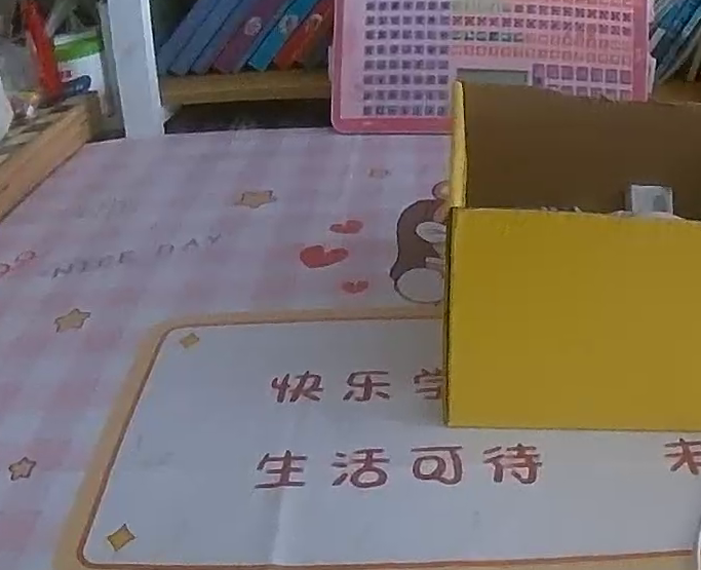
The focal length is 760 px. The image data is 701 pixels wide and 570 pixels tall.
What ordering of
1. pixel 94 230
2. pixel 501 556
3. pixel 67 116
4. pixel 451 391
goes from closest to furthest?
1. pixel 501 556
2. pixel 451 391
3. pixel 94 230
4. pixel 67 116

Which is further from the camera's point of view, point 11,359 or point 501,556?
point 11,359

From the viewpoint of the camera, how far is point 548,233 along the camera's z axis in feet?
1.02

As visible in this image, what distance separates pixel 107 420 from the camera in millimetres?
397

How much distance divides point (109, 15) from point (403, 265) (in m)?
0.47

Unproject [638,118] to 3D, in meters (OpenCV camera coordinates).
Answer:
(0.187, -0.118, 0.484)

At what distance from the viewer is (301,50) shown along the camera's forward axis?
840 mm

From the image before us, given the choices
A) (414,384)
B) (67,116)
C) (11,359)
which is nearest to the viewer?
(414,384)

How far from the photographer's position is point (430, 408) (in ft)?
1.27

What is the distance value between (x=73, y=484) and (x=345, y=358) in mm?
163

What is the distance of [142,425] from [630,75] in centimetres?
58.6

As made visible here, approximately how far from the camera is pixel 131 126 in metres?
0.82

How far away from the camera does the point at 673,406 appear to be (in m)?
0.35

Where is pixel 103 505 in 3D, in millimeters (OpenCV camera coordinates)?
(-120, 98, 341)

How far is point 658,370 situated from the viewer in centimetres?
33.8

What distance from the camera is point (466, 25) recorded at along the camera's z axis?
739 mm

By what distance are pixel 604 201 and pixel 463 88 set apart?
0.419 feet

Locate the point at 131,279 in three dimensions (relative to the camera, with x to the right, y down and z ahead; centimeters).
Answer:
(-15.5, -0.8, 53.2)

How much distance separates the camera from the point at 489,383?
1.164ft

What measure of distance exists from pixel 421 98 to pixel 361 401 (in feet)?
1.44

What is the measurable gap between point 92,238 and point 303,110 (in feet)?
1.09

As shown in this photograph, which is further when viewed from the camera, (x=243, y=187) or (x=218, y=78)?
(x=218, y=78)

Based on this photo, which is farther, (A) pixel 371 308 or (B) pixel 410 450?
(A) pixel 371 308
